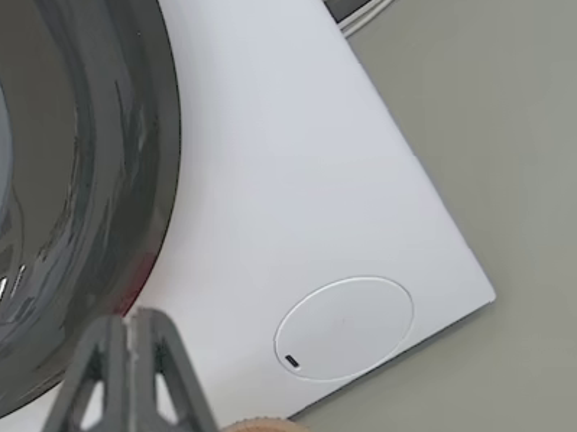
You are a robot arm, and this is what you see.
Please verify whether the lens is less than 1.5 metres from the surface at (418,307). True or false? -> True.
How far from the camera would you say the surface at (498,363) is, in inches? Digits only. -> 25
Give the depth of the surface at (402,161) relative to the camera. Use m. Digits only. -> 0.56
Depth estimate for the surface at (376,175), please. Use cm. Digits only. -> 56
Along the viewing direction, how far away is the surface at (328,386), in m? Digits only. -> 0.67
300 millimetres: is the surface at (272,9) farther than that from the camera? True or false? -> True.
